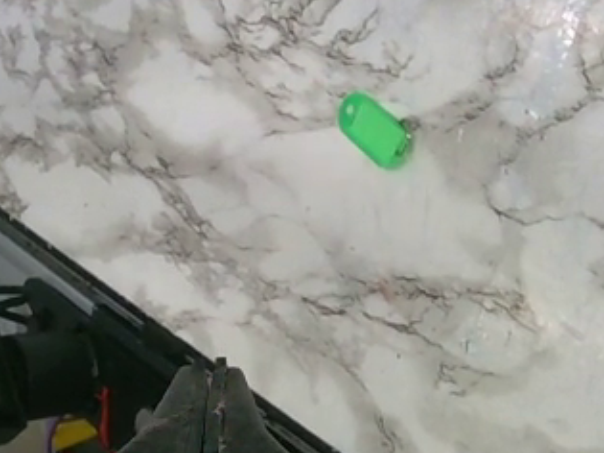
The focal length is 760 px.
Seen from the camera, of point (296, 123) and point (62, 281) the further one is point (62, 281).
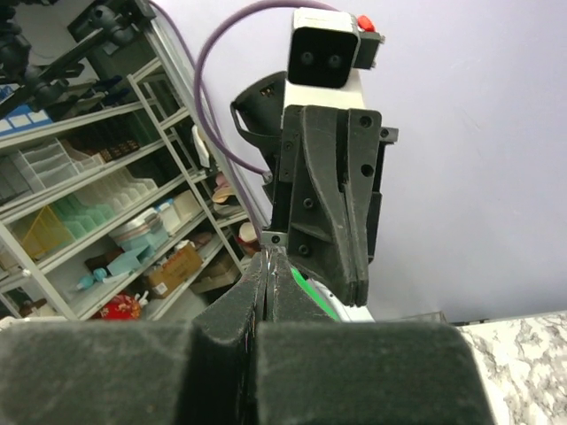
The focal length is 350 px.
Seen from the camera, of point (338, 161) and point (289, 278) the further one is point (338, 161).
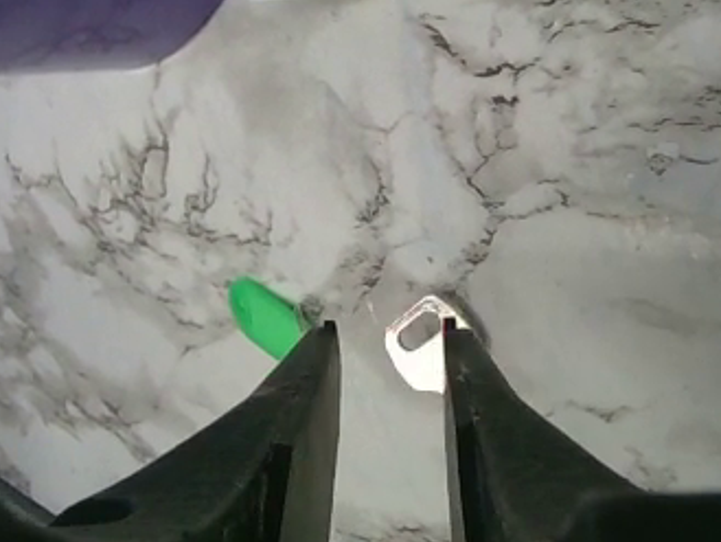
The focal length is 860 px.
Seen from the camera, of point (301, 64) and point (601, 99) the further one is point (301, 64).
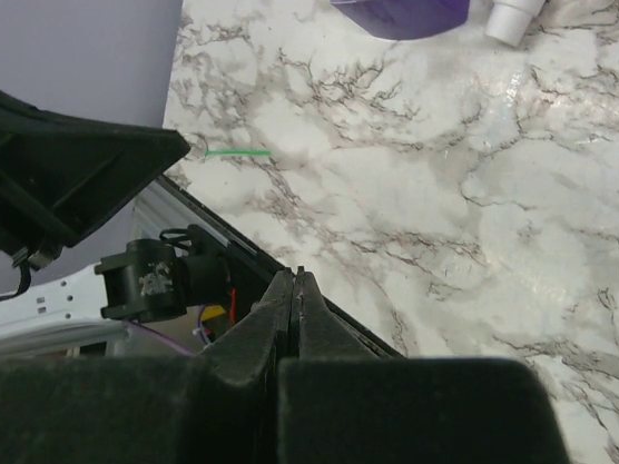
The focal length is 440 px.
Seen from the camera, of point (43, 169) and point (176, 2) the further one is point (176, 2).
